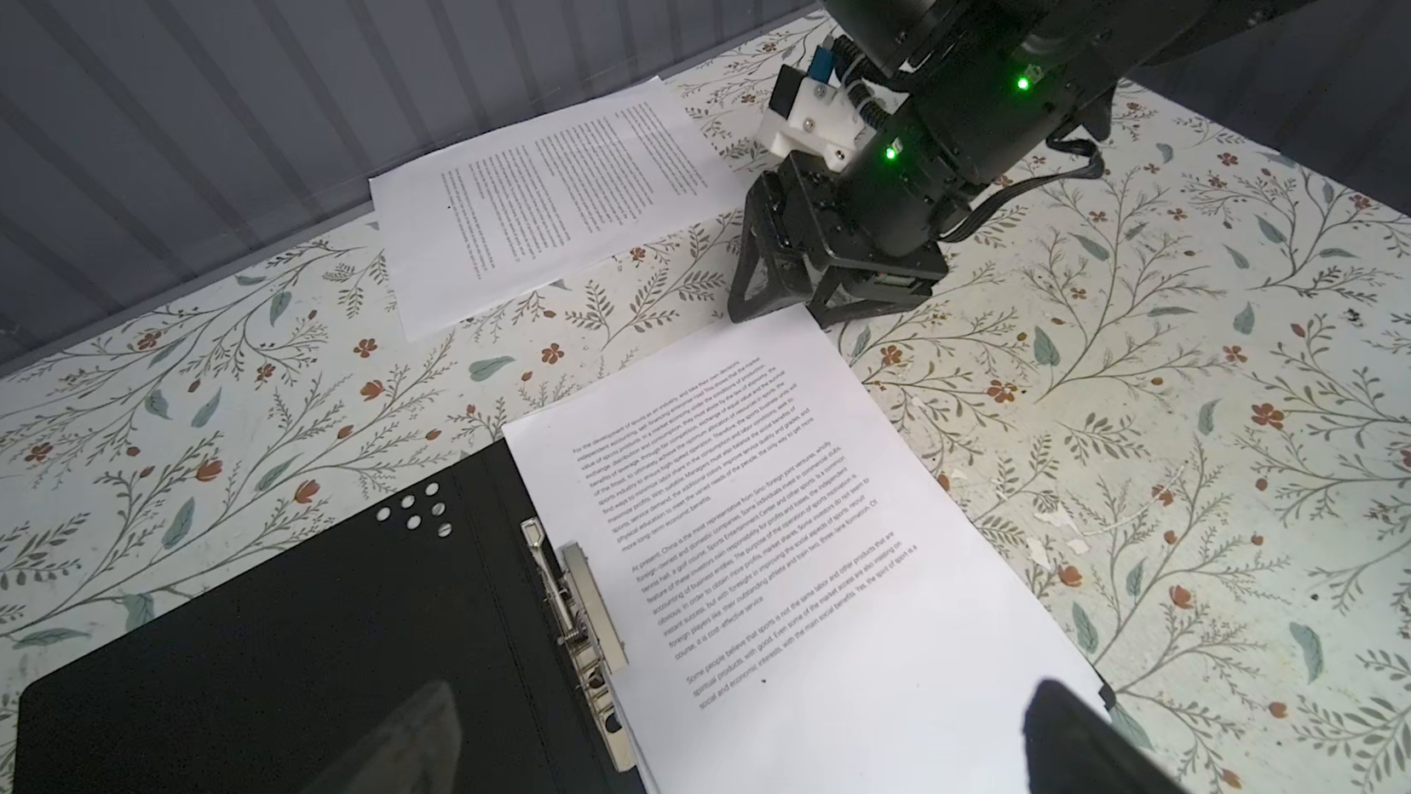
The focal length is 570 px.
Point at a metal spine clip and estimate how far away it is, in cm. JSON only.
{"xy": [587, 636], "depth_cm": 30.4}
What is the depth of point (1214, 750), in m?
0.274
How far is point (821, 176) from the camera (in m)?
0.310
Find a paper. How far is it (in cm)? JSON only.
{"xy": [843, 647], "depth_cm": 30.3}
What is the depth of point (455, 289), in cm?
45.5
